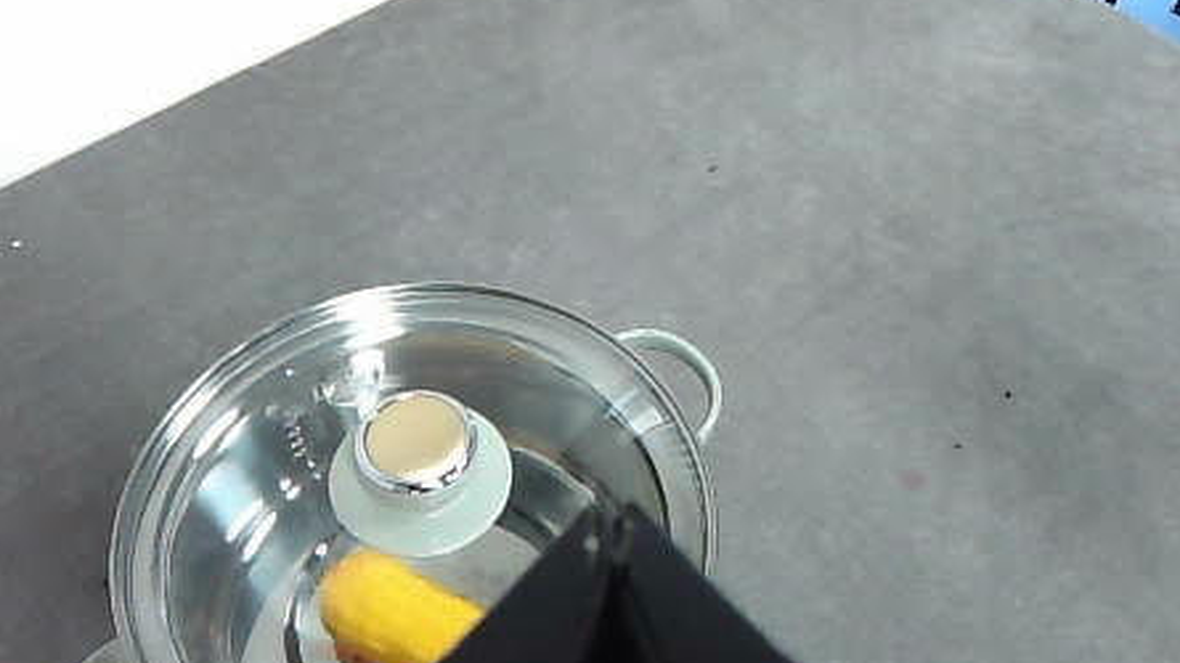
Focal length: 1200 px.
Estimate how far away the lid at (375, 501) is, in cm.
49.4
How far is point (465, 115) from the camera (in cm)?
84.0
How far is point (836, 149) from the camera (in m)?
0.843
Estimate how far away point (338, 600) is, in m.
0.531
